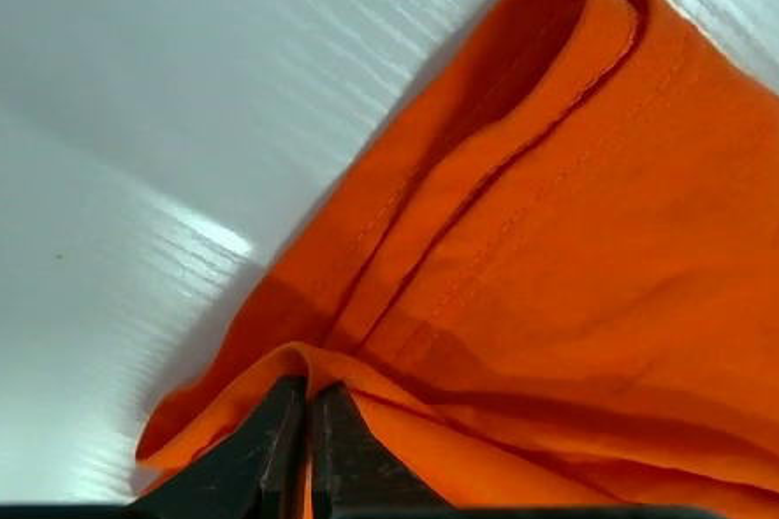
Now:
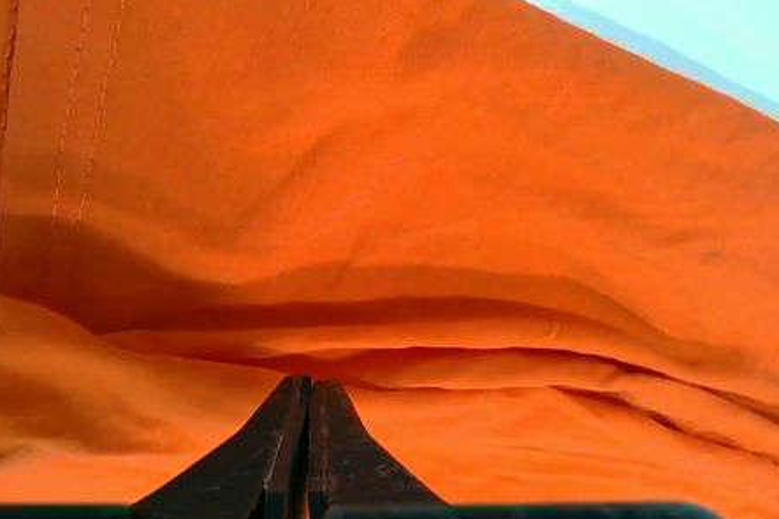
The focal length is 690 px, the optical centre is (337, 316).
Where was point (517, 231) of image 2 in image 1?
[778, 382]
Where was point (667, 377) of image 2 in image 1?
out of view
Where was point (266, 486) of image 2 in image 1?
on the gripper
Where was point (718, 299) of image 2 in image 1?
out of view
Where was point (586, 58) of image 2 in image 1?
out of view
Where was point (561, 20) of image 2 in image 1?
out of view
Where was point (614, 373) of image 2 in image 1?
out of view
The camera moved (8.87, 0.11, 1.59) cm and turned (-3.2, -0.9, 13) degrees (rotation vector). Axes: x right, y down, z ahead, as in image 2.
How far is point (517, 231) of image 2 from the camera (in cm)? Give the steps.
Same point in image 1: (778, 382)
Lens distortion: small
With the camera's turn undone = (778, 382) rotated by (3.2, 0.9, -13) degrees = (793, 241)
Disparity in x = 793 - 517 = 276 px
Pixels from centre = 793 - 337 = 456 px
Depth = (focal length * move right - pixels from centre * move ahead) / disparity = (690 * 8.87 - 456 * 1.59) / 276 = (6120.3 - 725.04) / 276 = 5395.26 / 276 = 19.5 cm
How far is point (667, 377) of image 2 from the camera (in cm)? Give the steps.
Same point in image 1: out of view, so can't triangulate
Estimated depth ~ 23.1 cm
